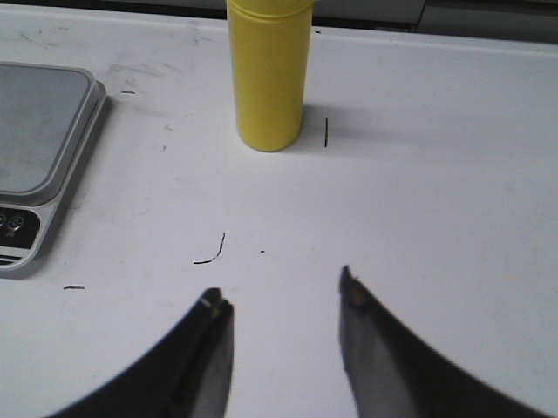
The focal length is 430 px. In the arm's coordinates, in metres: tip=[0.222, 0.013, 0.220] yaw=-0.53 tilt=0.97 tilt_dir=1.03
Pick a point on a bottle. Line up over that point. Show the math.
Bottle: at (268, 30)
Spot straight below the gripper: below the image
Gap right in the image: about -0.007 m
Gap up in the image: about 0.216 m
Image right, in the arm's axes = (cos(yaw), sin(yaw)) = (cos(-0.53), sin(-0.53)) = (0.863, -0.506)
Image up, in the arm's axes = (-sin(yaw), cos(yaw)) = (0.506, 0.863)
Move = gap right * image right + gap up * image up = -0.007 * (0.863, -0.506) + 0.216 * (0.506, 0.863) = (0.103, 0.190) m
Target = tip + move = (0.222, 0.013) + (0.103, 0.190) = (0.325, 0.203) m
Distance to move = sqrt(0.103^2 + 0.190^2) = 0.216 m
Lined up before moving (within 0.02 m)? 0.216 >= 0.02, so no
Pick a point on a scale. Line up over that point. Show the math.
Scale: at (51, 104)
Spot straight below the gripper: below the image
Gap right in the image: about -0.204 m
Gap up in the image: about 0.250 m
Image right, in the arm's axes = (cos(yaw), sin(yaw)) = (cos(-0.53), sin(-0.53)) = (0.863, -0.506)
Image up, in the arm's axes = (-sin(yaw), cos(yaw)) = (0.506, 0.863)
Move = gap right * image right + gap up * image up = -0.204 * (0.863, -0.506) + 0.250 * (0.506, 0.863) = (-0.050, 0.319) m
Target = tip + move = (0.222, 0.013) + (-0.050, 0.319) = (0.172, 0.332) m
Distance to move = sqrt((-0.050)^2 + 0.319^2) = 0.323 m
Lined up before moving (within 0.02 m)? 0.323 >= 0.02, so no
